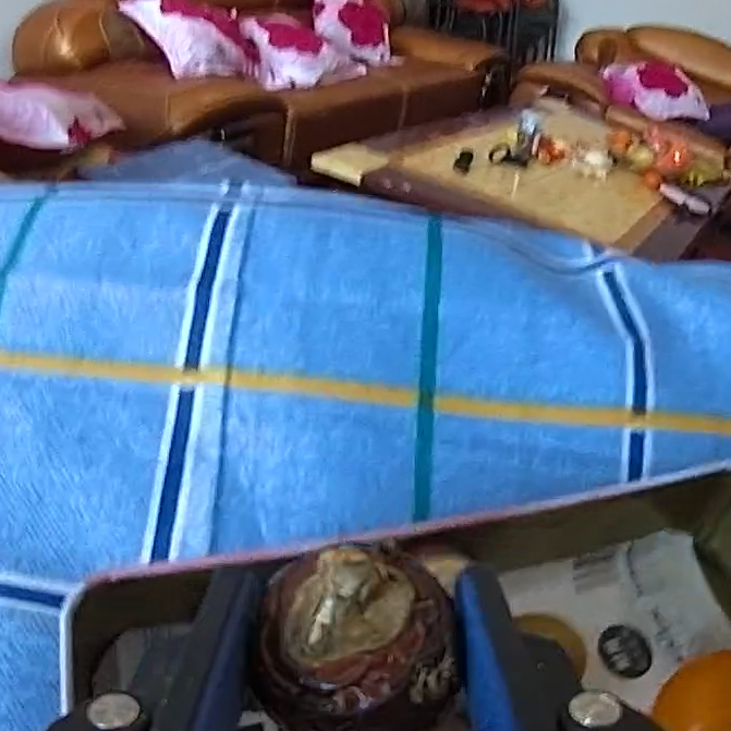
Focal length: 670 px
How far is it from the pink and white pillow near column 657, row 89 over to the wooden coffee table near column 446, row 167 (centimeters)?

198.1

